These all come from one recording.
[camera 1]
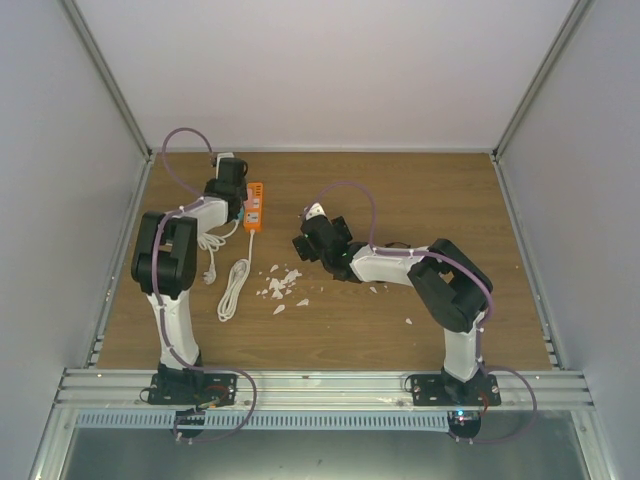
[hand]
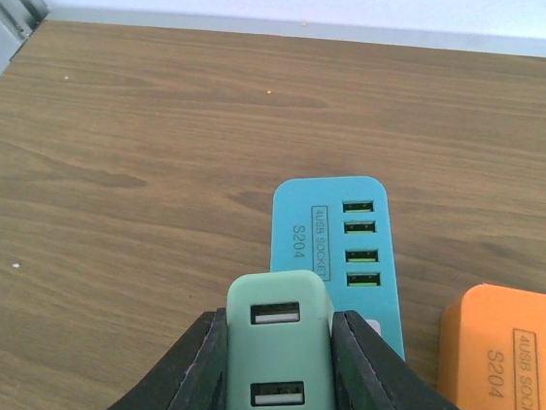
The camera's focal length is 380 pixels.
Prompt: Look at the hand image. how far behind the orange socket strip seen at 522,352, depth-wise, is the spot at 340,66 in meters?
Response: 0.113 m

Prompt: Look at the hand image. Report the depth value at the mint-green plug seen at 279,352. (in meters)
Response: 0.089 m

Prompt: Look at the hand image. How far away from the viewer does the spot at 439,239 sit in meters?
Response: 0.179 m

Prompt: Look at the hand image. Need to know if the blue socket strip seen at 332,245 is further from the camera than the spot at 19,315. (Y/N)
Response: N

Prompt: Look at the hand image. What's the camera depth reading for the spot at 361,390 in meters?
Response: 0.069 m

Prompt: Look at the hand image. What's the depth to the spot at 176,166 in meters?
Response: 0.221 m

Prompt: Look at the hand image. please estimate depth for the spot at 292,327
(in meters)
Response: 0.091 m

